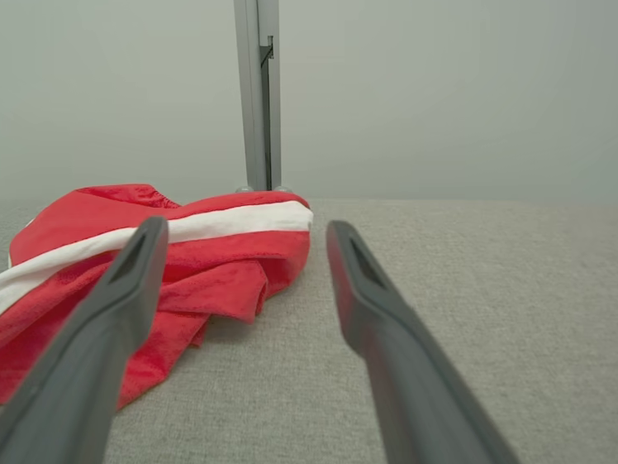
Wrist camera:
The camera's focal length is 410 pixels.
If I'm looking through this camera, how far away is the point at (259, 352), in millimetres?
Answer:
243 mm.
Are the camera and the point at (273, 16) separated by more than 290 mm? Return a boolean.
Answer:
True
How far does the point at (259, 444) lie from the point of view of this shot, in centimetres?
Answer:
19.8 cm.
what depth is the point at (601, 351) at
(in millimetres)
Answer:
262 mm.
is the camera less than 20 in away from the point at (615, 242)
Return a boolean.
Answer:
True
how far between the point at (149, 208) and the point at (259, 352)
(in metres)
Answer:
0.163 m.
